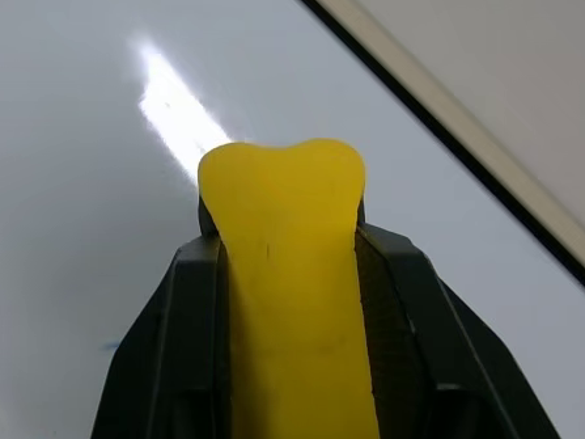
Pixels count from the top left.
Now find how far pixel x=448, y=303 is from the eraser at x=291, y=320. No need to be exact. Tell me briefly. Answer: Between the eraser at x=291, y=320 and pixel x=448, y=303, the distance is 3 cm.
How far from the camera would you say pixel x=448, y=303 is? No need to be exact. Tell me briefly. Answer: The z-distance from the camera to pixel x=448, y=303 is 7 cm.
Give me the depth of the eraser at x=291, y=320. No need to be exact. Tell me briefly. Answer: The distance between the lens and the eraser at x=291, y=320 is 9 cm.
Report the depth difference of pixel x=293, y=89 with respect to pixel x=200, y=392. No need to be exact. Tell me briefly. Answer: Behind pixel x=200, y=392, at a greater camera distance, sits pixel x=293, y=89, by 9 cm.
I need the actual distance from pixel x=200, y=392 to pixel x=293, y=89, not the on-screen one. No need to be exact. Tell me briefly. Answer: From pixel x=200, y=392 to pixel x=293, y=89 it is 11 cm.
